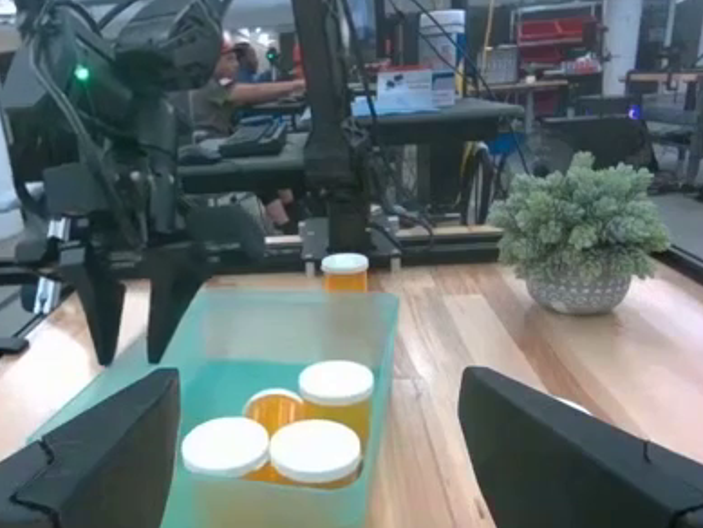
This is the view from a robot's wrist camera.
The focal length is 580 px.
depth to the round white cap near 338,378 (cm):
35
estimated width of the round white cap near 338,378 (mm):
44
